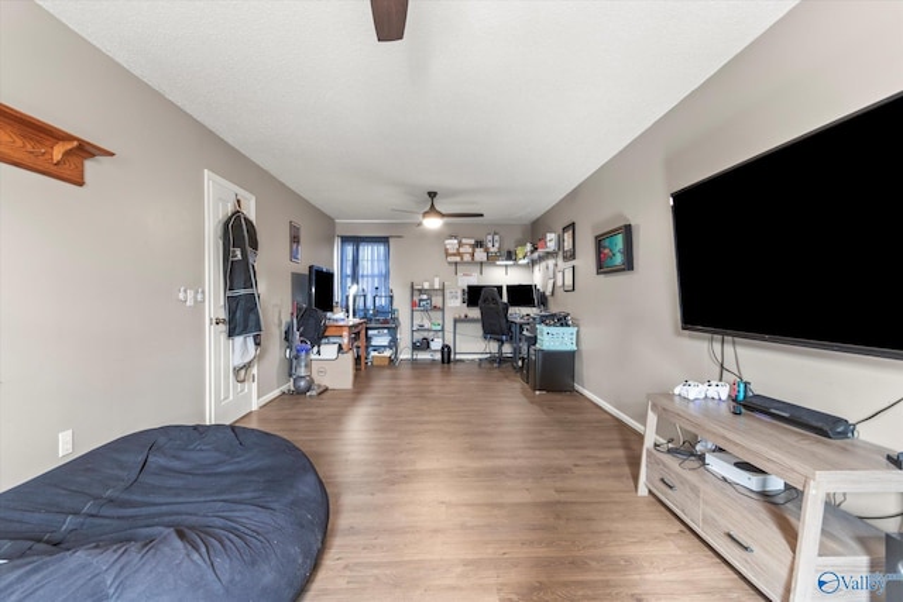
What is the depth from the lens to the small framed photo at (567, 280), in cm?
452.7
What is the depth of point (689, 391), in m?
1.864
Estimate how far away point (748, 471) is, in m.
1.567
